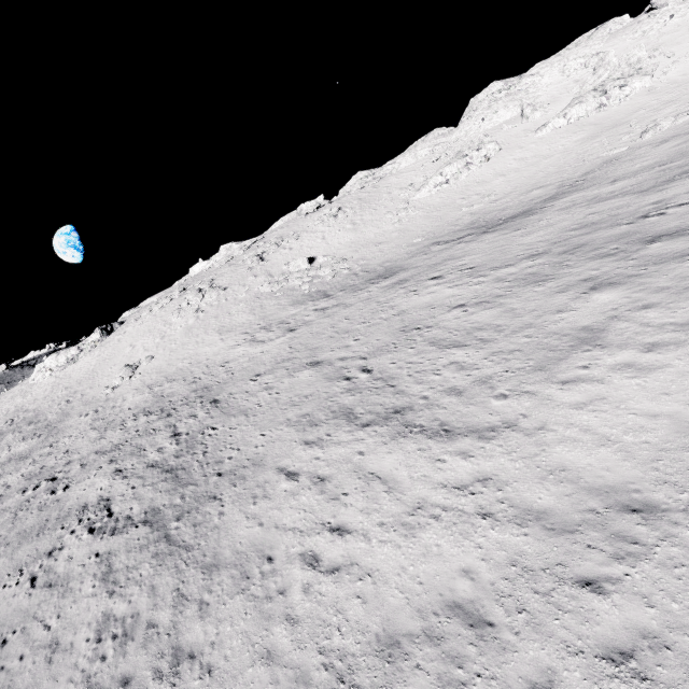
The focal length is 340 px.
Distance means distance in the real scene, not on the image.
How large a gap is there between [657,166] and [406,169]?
3657 cm

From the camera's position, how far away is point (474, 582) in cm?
732

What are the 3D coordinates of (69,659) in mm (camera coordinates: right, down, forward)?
(-7423, 8498, 9297)

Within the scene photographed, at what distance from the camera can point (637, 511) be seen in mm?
7172

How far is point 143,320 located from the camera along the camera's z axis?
48000 mm

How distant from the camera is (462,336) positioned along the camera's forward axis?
50.9 ft

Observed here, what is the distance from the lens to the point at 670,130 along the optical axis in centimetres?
2903

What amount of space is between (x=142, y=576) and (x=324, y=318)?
18532 mm

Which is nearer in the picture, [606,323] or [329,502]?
[329,502]

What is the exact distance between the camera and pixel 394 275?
28484 millimetres

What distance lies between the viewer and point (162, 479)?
1525cm

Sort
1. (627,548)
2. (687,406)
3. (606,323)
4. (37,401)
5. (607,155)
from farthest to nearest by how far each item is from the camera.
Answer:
(37,401) > (607,155) > (606,323) > (687,406) > (627,548)

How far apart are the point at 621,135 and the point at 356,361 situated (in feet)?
120

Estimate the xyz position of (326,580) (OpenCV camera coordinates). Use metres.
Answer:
(-0.45, 5.93, 8.64)

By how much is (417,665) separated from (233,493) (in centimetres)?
833

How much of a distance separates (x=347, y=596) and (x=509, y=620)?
11.6ft

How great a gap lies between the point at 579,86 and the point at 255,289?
48.9 metres

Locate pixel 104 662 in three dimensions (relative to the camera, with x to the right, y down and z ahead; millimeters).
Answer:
(-6165, 8188, 8867)

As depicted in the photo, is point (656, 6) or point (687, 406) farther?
point (656, 6)

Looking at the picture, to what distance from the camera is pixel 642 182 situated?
854 inches

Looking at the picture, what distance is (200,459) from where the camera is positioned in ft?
50.9

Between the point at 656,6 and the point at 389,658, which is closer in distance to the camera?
the point at 389,658

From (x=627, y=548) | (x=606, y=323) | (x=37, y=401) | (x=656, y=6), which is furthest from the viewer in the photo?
(x=656, y=6)
